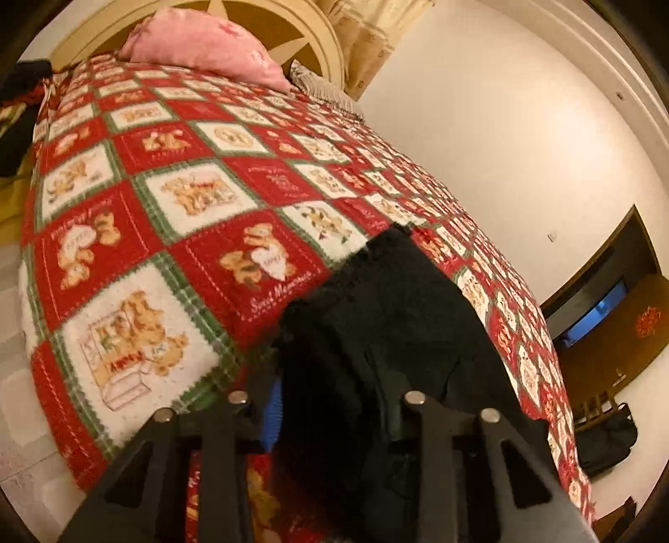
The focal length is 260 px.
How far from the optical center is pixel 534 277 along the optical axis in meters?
1.78

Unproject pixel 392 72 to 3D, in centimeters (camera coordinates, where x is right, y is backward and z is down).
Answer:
(59.6, -166.9, -193.0)

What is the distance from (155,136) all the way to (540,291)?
106.56 inches

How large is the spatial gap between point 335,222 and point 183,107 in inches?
11.08

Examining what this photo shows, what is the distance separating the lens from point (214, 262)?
0.468 ft

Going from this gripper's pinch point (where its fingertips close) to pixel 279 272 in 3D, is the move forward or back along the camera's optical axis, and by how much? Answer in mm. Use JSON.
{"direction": "forward", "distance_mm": 32}

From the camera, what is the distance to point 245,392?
3.19 inches

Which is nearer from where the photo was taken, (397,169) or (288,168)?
(288,168)

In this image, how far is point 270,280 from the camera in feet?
0.50

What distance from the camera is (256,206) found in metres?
0.20

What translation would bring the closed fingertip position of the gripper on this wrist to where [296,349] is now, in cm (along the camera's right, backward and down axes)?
(-1.3, 2.1, -0.6)

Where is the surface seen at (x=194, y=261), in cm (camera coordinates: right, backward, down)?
(-7.8, -13.8, -1.4)

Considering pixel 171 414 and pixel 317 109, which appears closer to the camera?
pixel 171 414

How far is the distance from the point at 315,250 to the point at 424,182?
3.013ft

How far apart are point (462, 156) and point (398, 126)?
2.015ft

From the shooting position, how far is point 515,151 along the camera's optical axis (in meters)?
1.51

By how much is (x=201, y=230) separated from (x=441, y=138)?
2293 mm

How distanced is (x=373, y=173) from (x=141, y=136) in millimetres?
463

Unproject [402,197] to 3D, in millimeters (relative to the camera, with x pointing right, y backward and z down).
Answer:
(168, -525, -193)

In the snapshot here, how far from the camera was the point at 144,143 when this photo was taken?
17.3 centimetres

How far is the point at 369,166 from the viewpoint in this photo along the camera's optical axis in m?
0.54

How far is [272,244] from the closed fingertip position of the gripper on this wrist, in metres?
0.09

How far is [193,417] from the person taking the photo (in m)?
0.07

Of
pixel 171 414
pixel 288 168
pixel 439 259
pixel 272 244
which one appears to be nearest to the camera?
pixel 171 414

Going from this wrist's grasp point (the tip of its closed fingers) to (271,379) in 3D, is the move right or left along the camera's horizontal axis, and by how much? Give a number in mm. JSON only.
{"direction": "left", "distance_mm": 20}

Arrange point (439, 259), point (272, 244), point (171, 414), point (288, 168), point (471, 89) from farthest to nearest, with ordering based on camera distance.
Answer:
point (471, 89) > point (439, 259) > point (288, 168) > point (272, 244) > point (171, 414)

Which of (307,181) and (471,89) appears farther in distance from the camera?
(471,89)
